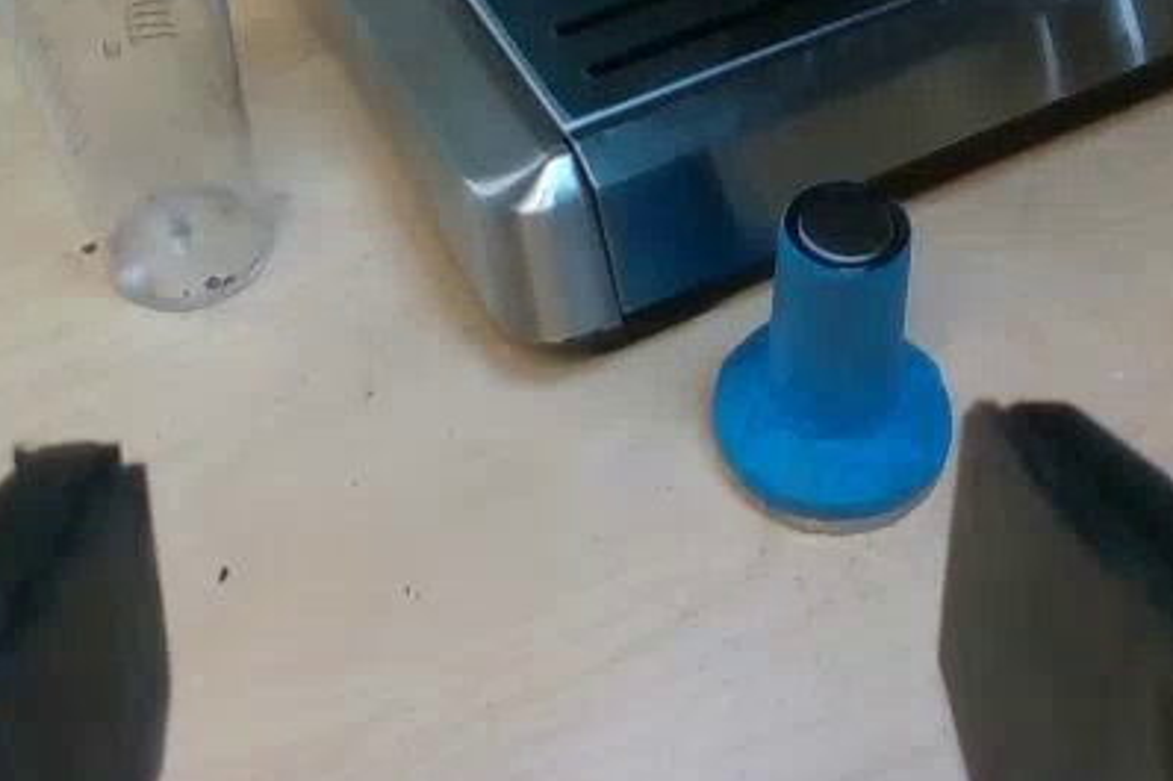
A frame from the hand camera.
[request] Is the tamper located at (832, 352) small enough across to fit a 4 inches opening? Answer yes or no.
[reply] Yes
